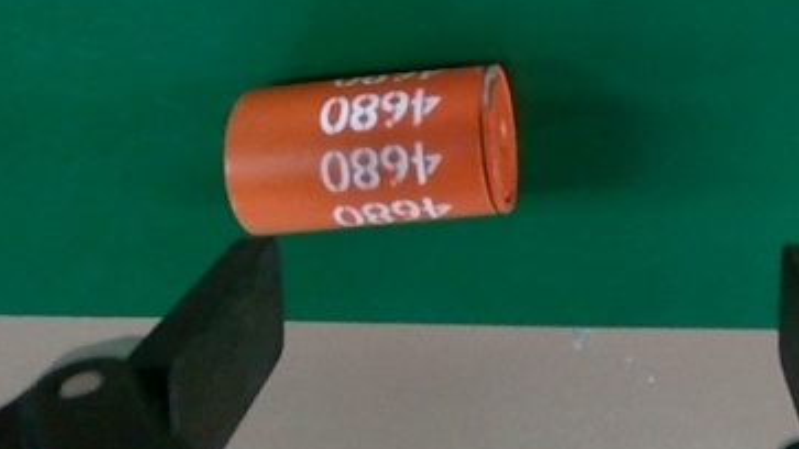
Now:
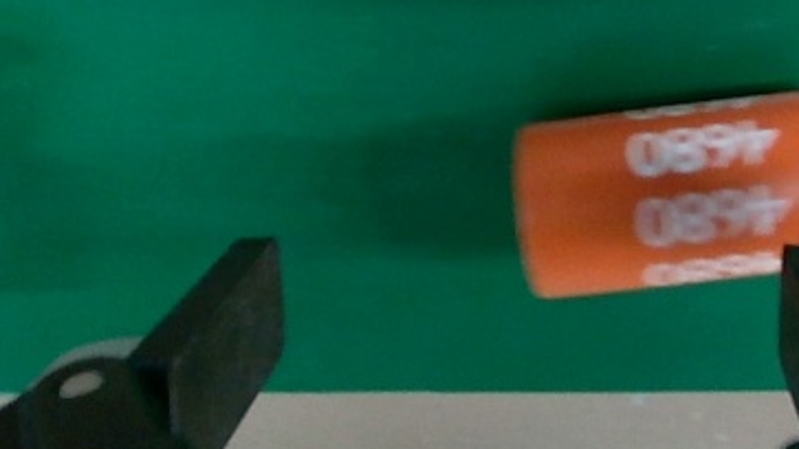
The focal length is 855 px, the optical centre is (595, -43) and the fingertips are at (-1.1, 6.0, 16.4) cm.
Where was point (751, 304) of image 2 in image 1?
[672, 256]
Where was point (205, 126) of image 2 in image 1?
[191, 92]
